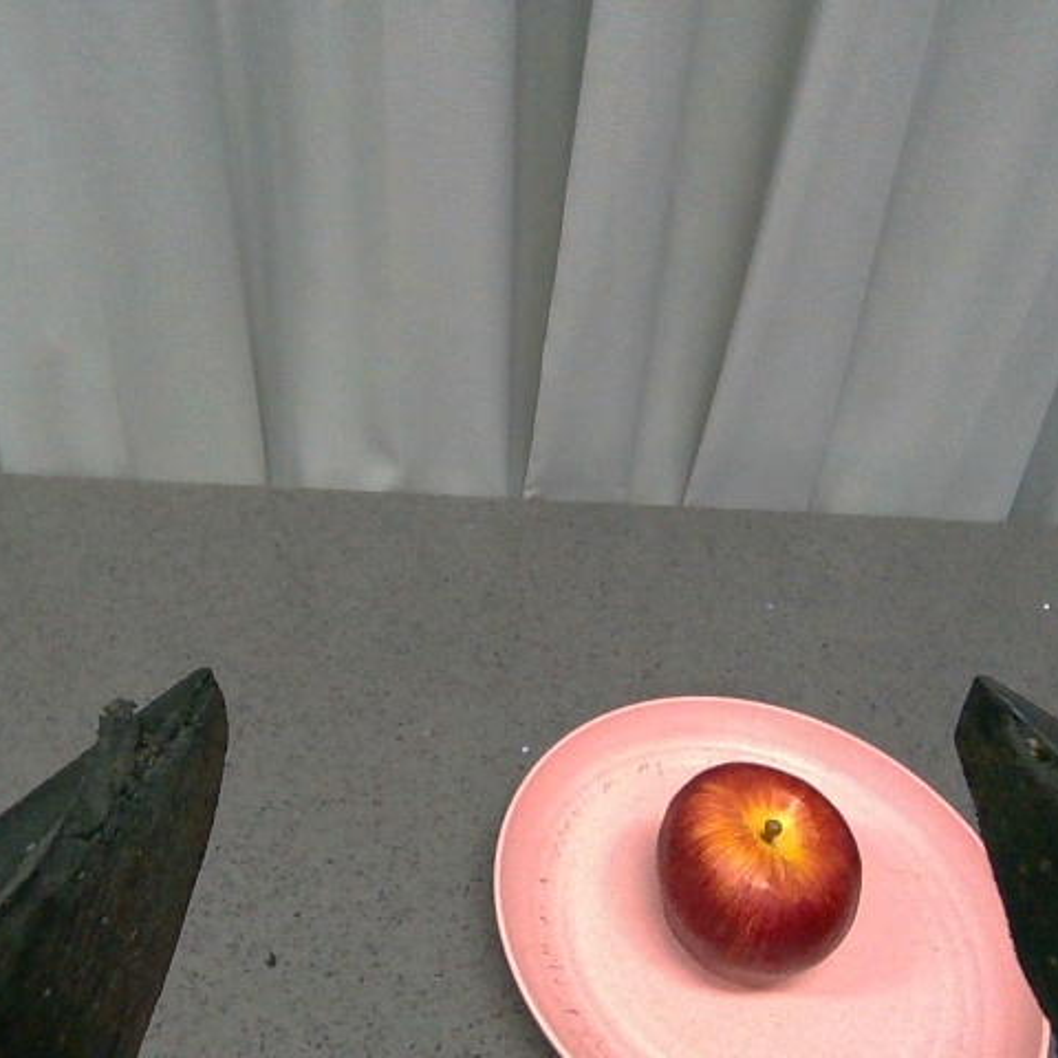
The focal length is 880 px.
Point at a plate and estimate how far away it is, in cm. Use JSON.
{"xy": [924, 981], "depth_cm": 36.6}
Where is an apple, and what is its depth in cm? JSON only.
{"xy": [757, 849], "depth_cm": 33.9}
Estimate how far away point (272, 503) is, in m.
0.671
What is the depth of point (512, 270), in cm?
60.6
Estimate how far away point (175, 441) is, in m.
0.674
